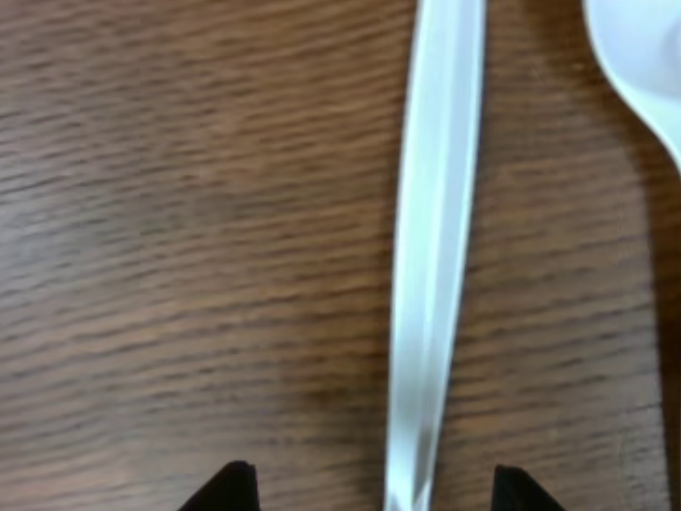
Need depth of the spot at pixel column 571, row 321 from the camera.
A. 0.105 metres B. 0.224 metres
A
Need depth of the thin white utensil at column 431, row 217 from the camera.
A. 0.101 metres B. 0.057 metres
A
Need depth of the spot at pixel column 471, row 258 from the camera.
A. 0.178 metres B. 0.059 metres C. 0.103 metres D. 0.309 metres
C
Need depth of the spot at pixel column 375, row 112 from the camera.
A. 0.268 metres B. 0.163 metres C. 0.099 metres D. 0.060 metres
C
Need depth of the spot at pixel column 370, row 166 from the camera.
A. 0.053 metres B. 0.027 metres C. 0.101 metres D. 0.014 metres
C
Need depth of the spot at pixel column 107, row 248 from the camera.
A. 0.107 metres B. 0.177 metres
A
